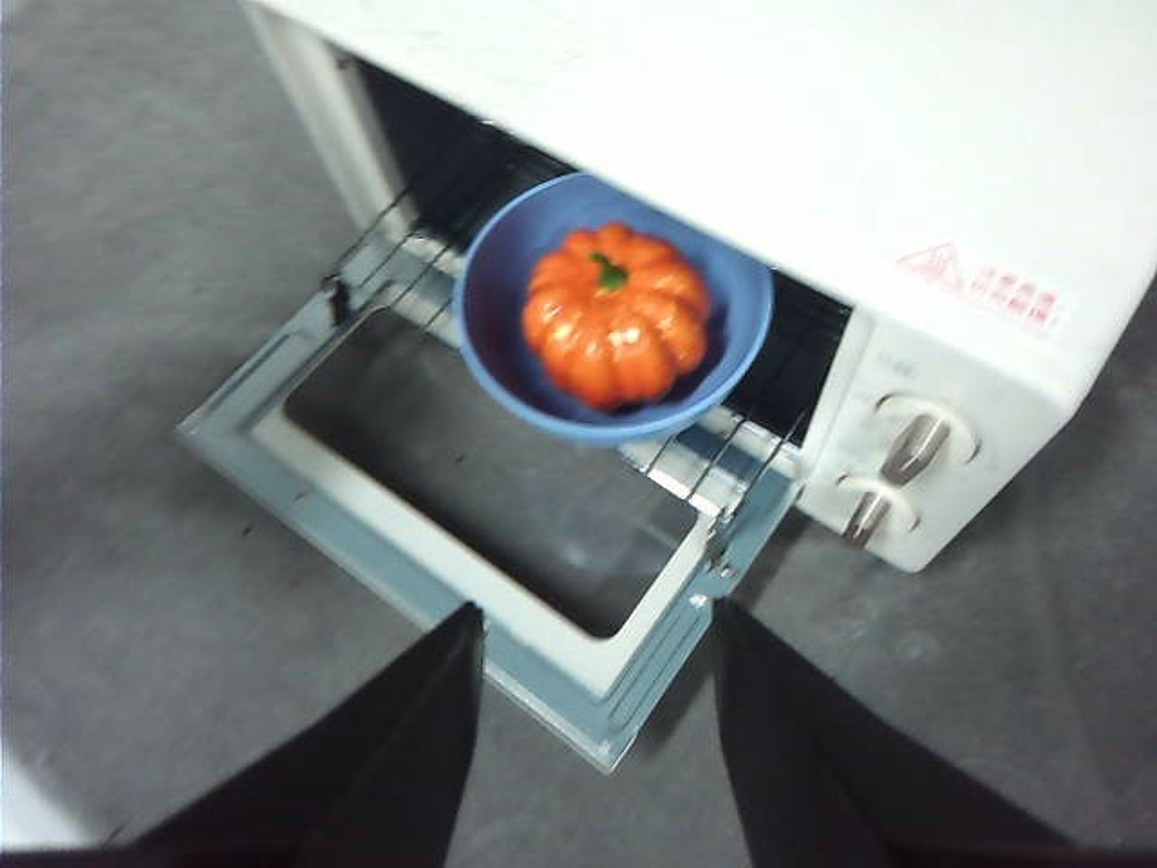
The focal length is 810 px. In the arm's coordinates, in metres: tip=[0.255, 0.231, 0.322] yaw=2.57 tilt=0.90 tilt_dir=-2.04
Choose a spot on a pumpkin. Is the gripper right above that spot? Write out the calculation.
Pumpkin: at (613, 315)
Going straight down, the gripper lands at: (663, 811)
Gap right in the image ~ -0.010 m
Gap up in the image ~ 0.174 m
Image right, in the arm's axes = (cos(yaw), sin(yaw)) = (cos(2.57), sin(2.57)) = (-0.841, 0.541)
Image up, in the arm's axes = (-sin(yaw), cos(yaw)) = (-0.541, -0.841)
Move = gap right * image right + gap up * image up = -0.010 * (-0.841, 0.541) + 0.174 * (-0.541, -0.841) = (-0.086, -0.152) m
New position = tip + move = (0.255, 0.231) + (-0.086, -0.152) = (0.169, 0.079) m
Distance to move = sqrt((-0.086)**2 + (-0.152)**2) = 0.175 m
Lined up (within 0.02 m)? 0.175 >= 0.02, so no
